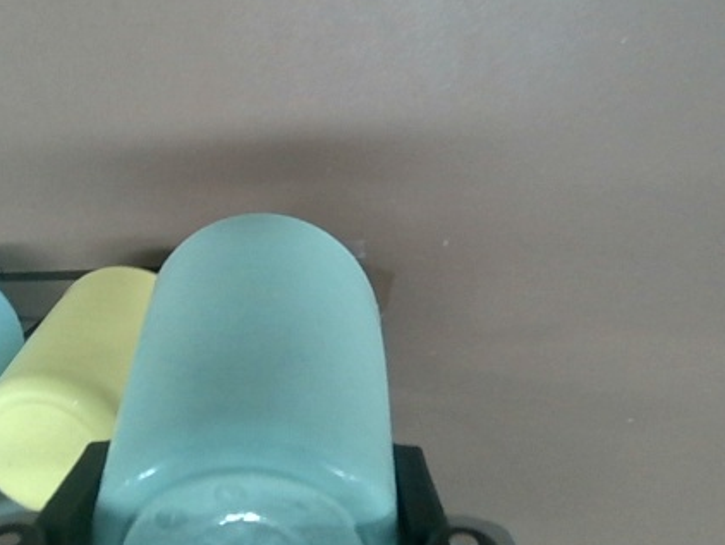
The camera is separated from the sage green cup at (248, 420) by 12 centimeters.
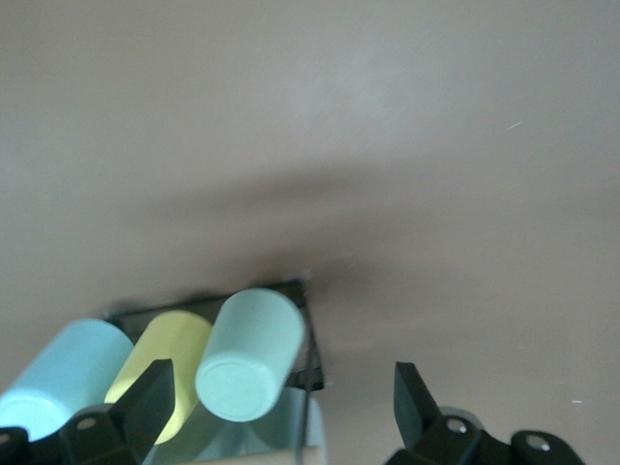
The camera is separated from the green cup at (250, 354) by 25 centimeters.
